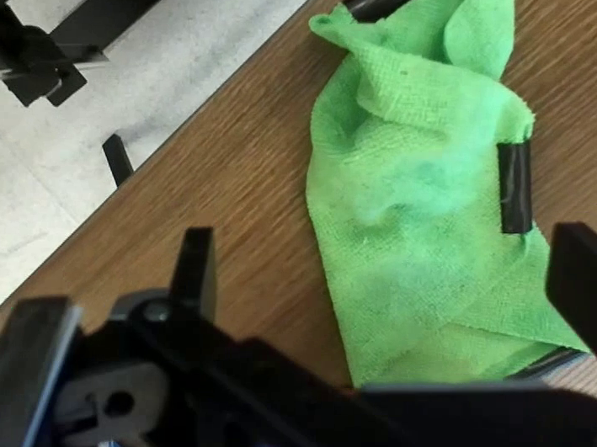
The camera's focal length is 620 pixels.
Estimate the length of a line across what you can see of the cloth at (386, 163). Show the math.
Physical size ≈ 10.2 cm
Opposite edges: (307, 178), (527, 138)
Apparent size = √((527 − 307)² + (178 − 138)²) = 224 px
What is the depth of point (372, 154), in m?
0.259
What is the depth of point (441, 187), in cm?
29.1
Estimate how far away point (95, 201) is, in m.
1.021
